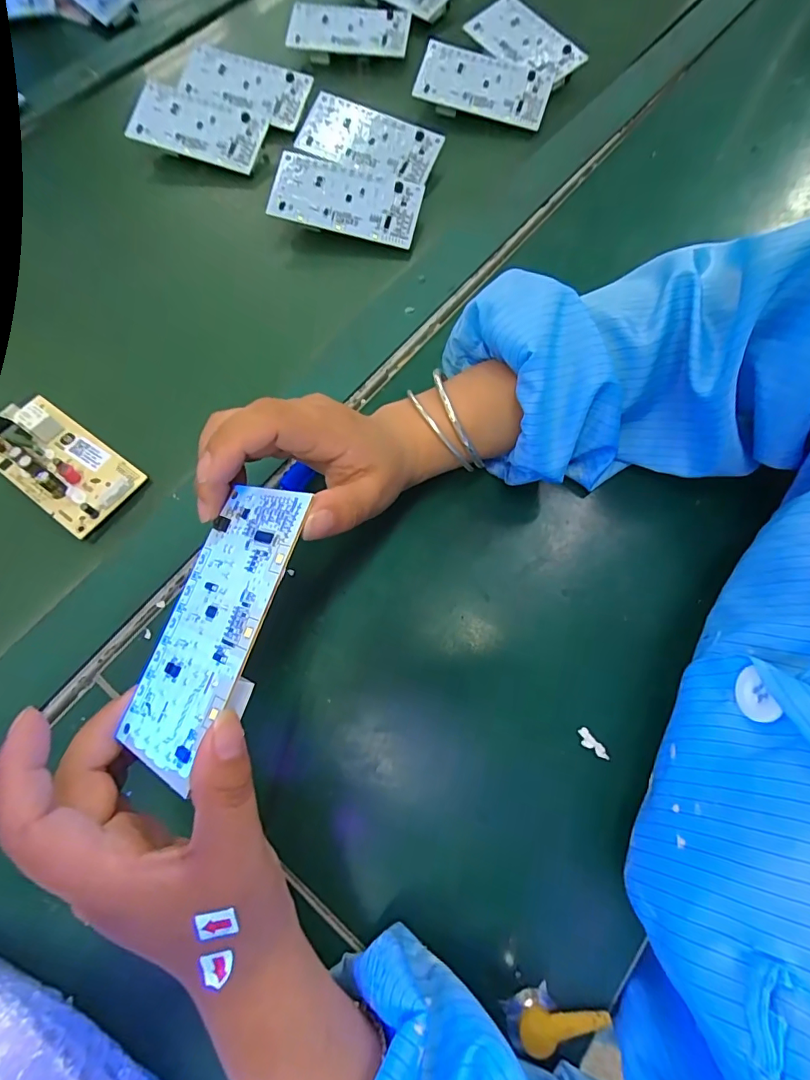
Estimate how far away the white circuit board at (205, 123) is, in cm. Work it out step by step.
Edges: (134, 108), (261, 148)
Actual size ≈ 11.4 cm
Apparent size = √((261 − 134)² + (148 − 108)²) = 133 px
Focal length ≈ 480 px
Depth = focal length × actual size ÷ apparent size = 480 × 11.4 ÷ 133 = 41.1 cm
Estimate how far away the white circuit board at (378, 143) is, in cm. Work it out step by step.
Edges: (305, 119), (433, 167)
Actual size ≈ 11.4 cm
Apparent size = √((433 − 305)² + (167 − 119)²) = 137 px
Depth = focal length × actual size ÷ apparent size = 480 × 11.4 ÷ 137 = 39.9 cm
